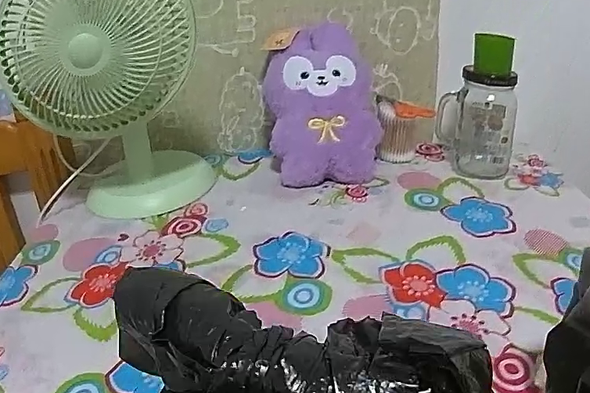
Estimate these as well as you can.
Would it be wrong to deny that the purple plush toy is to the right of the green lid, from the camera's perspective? no
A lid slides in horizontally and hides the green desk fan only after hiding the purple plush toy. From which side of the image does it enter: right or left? right
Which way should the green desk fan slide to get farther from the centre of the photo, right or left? left
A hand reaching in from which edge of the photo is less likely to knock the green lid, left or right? left
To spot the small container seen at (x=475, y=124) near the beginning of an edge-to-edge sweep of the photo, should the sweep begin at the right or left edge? right
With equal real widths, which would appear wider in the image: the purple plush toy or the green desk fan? the green desk fan
